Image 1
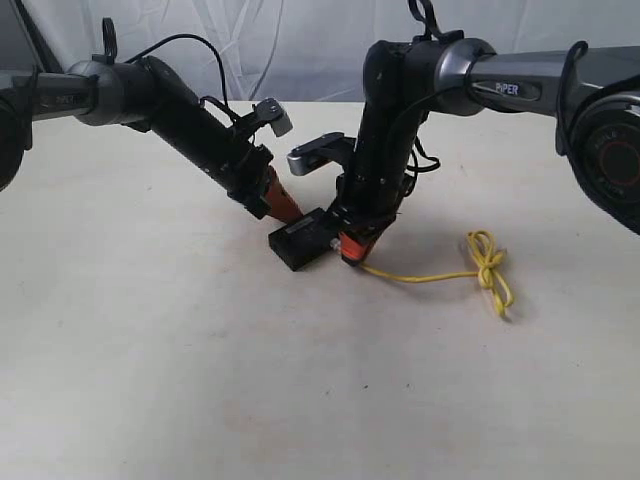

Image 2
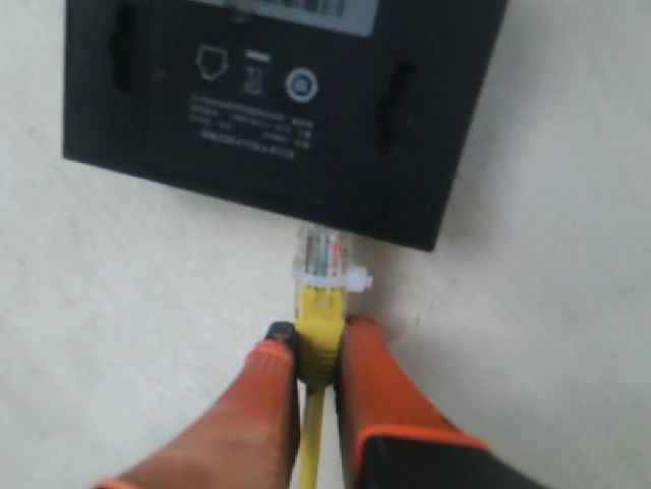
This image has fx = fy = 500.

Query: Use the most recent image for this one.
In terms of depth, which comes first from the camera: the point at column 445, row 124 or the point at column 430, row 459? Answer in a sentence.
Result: Weighing the point at column 445, row 124 against the point at column 430, row 459 for camera distance, the nearer is the point at column 430, row 459.
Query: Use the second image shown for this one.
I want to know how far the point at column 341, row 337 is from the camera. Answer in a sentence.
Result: The distance between the lens and the point at column 341, row 337 is 4.3 inches.
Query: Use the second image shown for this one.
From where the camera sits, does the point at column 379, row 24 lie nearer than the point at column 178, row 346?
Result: yep
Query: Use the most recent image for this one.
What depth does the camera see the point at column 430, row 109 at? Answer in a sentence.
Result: The distance between the lens and the point at column 430, row 109 is 3.5 inches.
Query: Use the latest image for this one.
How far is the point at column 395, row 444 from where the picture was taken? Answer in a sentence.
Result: From where the picture was taken, the point at column 395, row 444 is about 2.8 inches away.
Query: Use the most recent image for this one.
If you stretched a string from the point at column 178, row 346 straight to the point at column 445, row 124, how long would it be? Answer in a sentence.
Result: A straight line from the point at column 178, row 346 to the point at column 445, row 124 would be 4.1 inches long.
